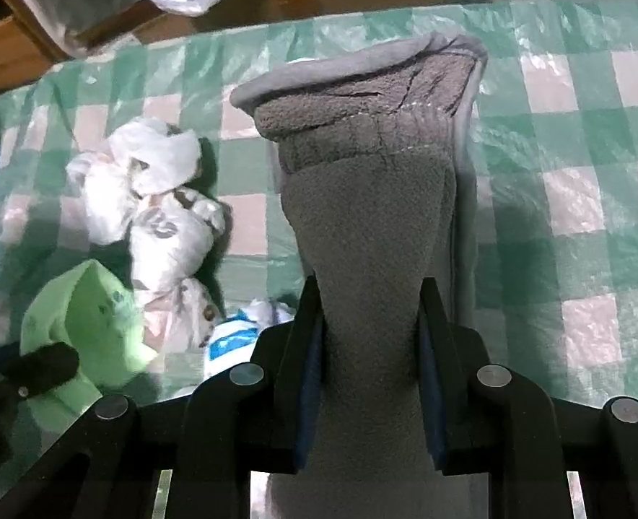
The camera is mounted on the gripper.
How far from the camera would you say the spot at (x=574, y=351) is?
The camera is 0.190 m from the spot at (x=574, y=351).
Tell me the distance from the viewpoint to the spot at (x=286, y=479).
Looks like 0.120 m.
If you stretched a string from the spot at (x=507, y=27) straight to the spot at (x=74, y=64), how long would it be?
0.306 m or so.
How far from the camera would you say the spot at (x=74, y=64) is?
It's about 0.279 m away.
